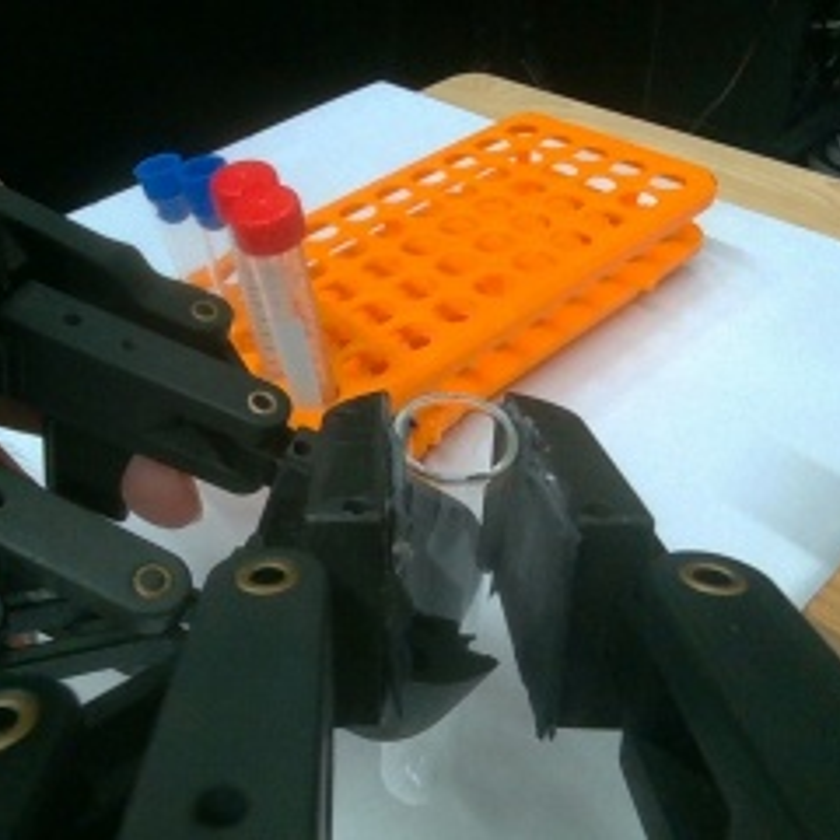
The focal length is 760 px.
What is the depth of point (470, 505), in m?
0.09
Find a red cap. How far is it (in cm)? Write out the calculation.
Pixel: (264, 218)
Edges: (231, 229), (299, 212)
Size in the image = √((299 - 231)² + (229 - 212)²) = 70 px
True size ≈ 1.9 cm
Depth = focal length · true size / size in the image = 760 · 1.9 / 70 = 20.6 cm
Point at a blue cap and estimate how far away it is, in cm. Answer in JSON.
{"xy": [197, 169], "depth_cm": 24.6}
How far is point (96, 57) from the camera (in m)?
1.03
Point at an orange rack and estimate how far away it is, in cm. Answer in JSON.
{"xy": [502, 243], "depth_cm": 33.0}
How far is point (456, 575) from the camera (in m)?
0.10
